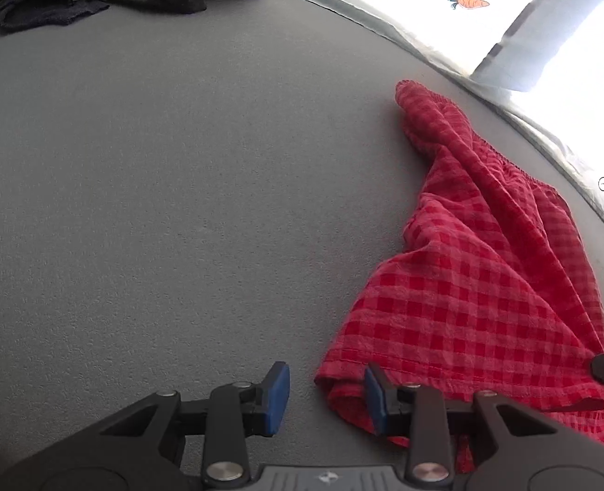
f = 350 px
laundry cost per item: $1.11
Question: Find the depth of the spot at <118, 137>. Report lengths in cm.
Answer: 23.1 centimeters

Question: Along the viewing direction, how far away is the grey table at <164, 182> (cm)?
Answer: 22.1 centimeters

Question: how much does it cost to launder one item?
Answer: it costs $1.11 per item.

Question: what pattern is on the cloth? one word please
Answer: checked

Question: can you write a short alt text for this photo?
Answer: a robot gripper reaches toward a crumpled piece of red fabric on a grey surface.

Question: How much further away from here is the spot at <90, 395> than the spot at <585, 484> (cm)?
Answer: 10.0 centimeters

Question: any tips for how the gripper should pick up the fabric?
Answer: pinch an edge and lift gently

